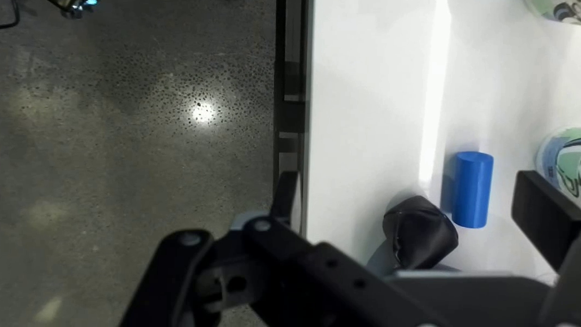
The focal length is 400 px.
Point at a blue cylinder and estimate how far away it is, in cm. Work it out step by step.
Pixel: (474, 191)
Edge pixels: (470, 228), (474, 151)
Size in pixels = sqrt((474 - 470)**2 + (228 - 151)**2) = 77 px
Actual size ~ 6.9 cm
Distance from the camera = focal length * actual size / size in pixels = 400 * 6.9 / 77 = 35.8 cm
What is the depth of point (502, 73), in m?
0.346
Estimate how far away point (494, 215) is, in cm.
38.8
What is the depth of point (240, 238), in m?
0.114
